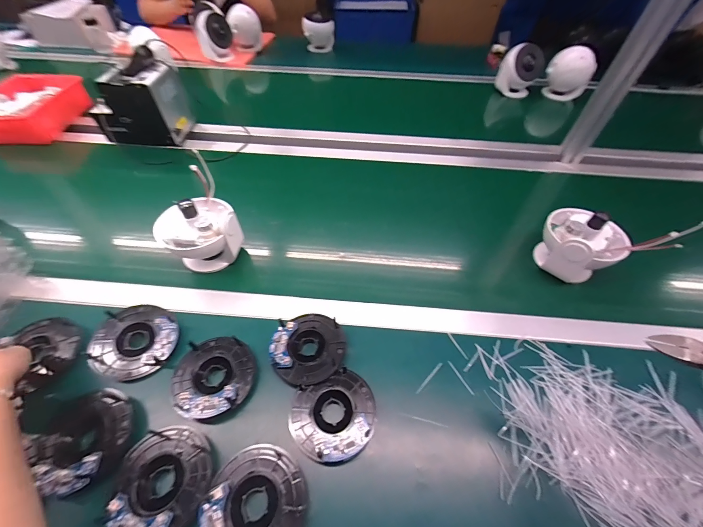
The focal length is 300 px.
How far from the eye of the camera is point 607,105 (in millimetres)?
627

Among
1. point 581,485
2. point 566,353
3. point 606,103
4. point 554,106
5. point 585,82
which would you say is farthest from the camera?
point 554,106

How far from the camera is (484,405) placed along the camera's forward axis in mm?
383

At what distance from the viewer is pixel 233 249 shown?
0.49 meters

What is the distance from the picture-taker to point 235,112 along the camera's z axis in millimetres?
1285

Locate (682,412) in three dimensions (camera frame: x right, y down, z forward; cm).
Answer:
(43.6, 19.6, 39.0)

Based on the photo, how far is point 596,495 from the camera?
32.9 centimetres

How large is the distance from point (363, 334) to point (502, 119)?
38.39 inches

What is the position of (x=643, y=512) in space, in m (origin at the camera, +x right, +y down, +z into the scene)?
(0.318, 0.271, 0.322)

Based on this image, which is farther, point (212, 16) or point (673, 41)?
point (673, 41)

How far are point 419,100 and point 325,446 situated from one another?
140.5cm

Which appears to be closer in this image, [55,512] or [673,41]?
[55,512]

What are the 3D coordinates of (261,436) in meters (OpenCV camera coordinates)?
(-0.112, 0.214, 0.365)

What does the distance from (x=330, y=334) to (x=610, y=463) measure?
36.5cm

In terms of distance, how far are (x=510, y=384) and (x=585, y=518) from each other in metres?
0.14

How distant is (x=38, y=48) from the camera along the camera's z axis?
3.867 ft

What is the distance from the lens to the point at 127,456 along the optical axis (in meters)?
0.32

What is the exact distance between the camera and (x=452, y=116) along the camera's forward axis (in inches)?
47.83

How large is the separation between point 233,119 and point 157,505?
1363mm

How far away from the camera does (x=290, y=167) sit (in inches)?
43.72

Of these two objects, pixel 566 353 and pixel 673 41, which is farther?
pixel 673 41

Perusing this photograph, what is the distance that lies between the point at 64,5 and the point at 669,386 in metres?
2.19

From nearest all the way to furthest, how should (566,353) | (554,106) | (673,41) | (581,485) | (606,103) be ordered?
(581,485)
(566,353)
(606,103)
(554,106)
(673,41)
